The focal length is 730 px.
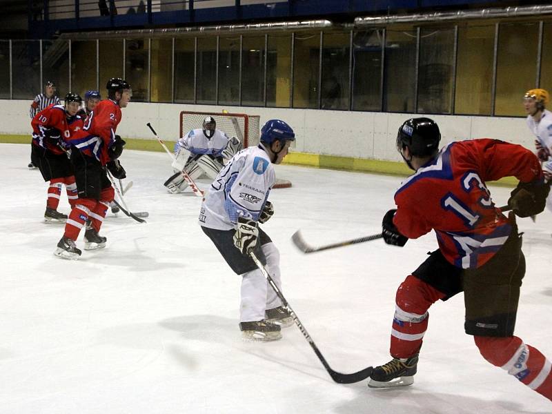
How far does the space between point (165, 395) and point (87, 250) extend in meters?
2.60

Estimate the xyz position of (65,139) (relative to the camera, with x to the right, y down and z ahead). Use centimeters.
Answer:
(-156, -50, 540)

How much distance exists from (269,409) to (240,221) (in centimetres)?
81

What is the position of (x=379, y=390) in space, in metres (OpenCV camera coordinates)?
(0.36, 0.64, 2.54)

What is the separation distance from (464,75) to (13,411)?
950 cm

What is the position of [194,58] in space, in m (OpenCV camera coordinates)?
(-1.45, -2.66, 12.98)

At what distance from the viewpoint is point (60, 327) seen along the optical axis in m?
3.24

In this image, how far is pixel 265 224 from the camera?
6.04 m

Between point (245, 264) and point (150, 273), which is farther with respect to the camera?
point (150, 273)

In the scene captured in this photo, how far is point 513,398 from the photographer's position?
2.47 m

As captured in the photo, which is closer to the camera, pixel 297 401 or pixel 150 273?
pixel 297 401

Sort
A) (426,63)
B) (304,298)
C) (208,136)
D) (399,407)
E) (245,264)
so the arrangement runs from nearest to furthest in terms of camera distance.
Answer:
(399,407) < (245,264) < (304,298) < (208,136) < (426,63)

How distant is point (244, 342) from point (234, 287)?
0.99 meters

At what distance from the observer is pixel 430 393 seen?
2.53m

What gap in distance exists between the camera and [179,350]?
2.95m

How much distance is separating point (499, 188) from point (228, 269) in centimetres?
512

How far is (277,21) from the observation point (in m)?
12.5

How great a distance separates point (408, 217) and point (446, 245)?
17cm

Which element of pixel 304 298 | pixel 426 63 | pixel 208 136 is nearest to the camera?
pixel 304 298

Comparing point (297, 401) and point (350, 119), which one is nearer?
point (297, 401)

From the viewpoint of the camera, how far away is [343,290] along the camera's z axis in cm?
398

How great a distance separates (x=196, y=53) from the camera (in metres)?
12.9

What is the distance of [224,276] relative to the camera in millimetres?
4277
